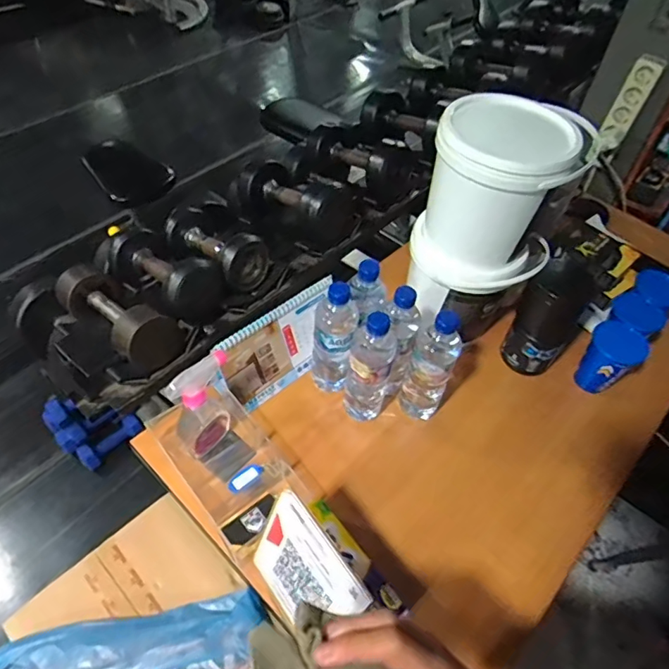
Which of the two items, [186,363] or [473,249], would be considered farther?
[186,363]

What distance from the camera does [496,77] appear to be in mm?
1537

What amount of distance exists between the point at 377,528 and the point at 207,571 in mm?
262

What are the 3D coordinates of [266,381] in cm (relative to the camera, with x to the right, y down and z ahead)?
(-11.4, 7.8, 85.2)

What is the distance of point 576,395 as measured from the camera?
0.928 metres

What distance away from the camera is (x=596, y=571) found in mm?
1533

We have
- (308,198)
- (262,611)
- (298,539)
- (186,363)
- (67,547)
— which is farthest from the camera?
(67,547)

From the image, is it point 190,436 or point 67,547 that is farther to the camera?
point 67,547

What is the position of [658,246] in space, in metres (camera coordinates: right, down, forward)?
(0.852, -0.232, 1.336)

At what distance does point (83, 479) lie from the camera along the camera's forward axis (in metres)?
1.718

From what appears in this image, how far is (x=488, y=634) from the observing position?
0.666 m

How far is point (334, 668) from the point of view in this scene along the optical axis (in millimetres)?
308

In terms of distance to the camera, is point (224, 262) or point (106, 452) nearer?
point (224, 262)

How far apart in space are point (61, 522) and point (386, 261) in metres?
1.317

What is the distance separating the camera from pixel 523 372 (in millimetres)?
935

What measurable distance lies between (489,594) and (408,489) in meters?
0.173

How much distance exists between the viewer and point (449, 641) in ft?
2.150

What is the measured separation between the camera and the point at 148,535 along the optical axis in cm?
78.6

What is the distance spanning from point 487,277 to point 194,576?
639 millimetres

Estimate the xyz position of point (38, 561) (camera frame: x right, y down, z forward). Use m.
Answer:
(-0.893, 0.685, 1.534)

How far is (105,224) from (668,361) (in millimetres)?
1984

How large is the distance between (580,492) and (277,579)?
497 millimetres

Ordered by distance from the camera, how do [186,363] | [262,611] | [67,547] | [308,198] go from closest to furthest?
1. [262,611]
2. [186,363]
3. [308,198]
4. [67,547]
